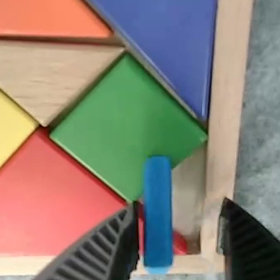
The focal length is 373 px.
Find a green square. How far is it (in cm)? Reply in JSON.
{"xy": [125, 126], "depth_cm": 11.5}
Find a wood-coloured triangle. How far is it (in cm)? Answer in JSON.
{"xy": [38, 72], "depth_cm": 10.9}
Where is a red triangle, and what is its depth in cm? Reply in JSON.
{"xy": [30, 201], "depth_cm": 12.5}
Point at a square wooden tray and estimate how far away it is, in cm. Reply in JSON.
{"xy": [234, 97], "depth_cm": 11.4}
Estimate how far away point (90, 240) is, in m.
0.104
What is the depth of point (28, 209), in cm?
12.6
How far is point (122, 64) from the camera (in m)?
0.107
